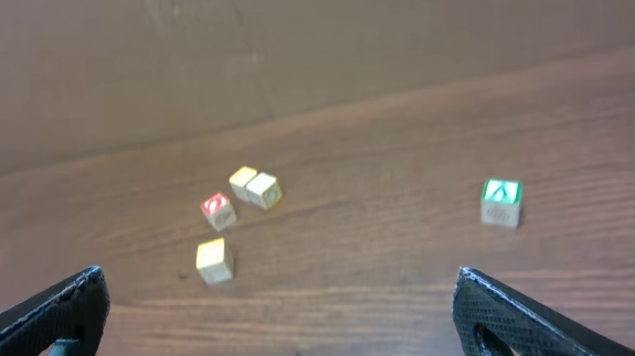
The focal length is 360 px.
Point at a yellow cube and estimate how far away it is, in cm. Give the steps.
Location: (213, 259)
Edges: (207, 242), (218, 282)
Apparent size = √((218 - 207)² + (282 - 242)²) = 41 px
Actual size ≈ 4.3 cm
Distance from the camera = focal length × actual size / apparent size = 360 × 4.3 / 41 = 37.8 cm
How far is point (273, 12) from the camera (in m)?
0.564
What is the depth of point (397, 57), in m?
0.573
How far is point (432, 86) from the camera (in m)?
0.584
